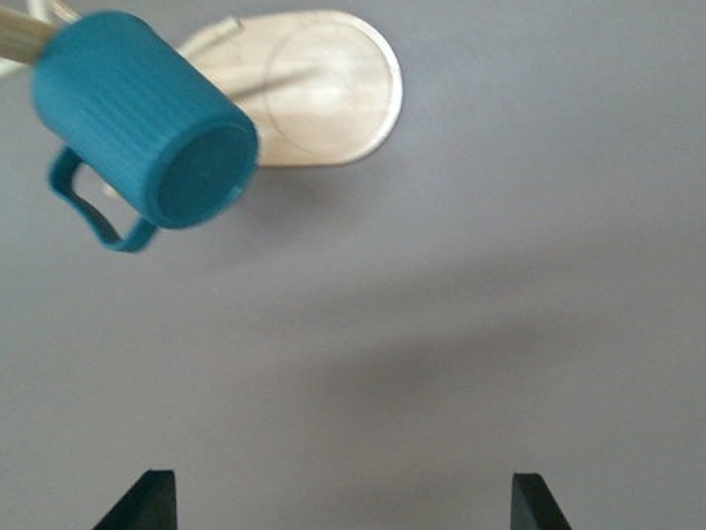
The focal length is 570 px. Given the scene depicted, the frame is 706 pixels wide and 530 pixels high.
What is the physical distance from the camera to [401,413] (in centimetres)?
57.7

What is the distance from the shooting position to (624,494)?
1.849 feet

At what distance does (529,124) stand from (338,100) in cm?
17.6

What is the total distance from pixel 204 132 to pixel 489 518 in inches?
19.48

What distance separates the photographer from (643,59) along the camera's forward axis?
49.1 centimetres

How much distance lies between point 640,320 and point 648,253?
6.6cm

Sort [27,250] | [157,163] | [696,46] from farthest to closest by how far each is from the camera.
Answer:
1. [27,250]
2. [696,46]
3. [157,163]

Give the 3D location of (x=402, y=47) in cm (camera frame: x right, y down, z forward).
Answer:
(4.5, -19.7, 51.4)

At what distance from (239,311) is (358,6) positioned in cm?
31.1

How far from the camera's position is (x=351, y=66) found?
0.514 meters

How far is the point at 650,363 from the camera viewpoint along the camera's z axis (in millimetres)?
537

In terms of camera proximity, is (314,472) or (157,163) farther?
(314,472)

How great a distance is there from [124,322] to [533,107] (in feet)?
1.493

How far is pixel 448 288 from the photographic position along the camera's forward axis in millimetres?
548

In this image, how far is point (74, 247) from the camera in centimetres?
58.6

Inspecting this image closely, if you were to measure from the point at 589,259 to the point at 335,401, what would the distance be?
28.7cm

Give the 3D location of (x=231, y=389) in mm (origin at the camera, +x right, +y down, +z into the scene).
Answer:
(-125, 129, 594)

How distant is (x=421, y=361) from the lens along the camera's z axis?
0.565m

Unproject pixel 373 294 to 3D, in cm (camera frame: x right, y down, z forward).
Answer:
(2.0, 2.9, 55.8)

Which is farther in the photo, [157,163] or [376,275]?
[376,275]

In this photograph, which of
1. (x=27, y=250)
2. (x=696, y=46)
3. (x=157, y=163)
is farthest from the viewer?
(x=27, y=250)

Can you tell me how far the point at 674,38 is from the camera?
485 millimetres

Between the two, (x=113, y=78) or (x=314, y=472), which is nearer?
(x=113, y=78)
